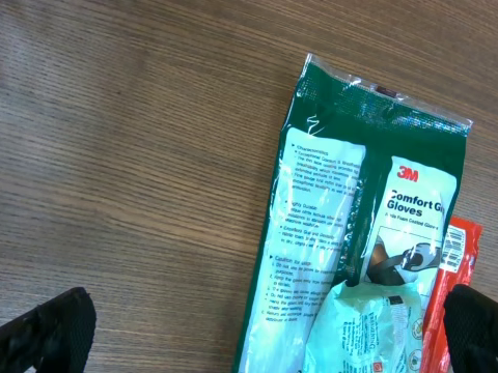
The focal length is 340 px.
**To retreat from the package at (360, 342), should a gripper at the image's centre head right or left in the picture? Return JSON.**
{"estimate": "left"}

**Would the barcode label at (454, 236) get closer to the centre if the camera's view shifted right? Return JSON.**
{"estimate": "yes"}

**Which way should the camera pan to push the package at (360, 342) further from the centre of the view, right or left? Return JSON.**
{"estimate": "left"}

**If the goal is to get the barcode label at (454, 236) farther from the photo's vertical midline, should I tap its right or left side? Return JSON.**
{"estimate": "left"}

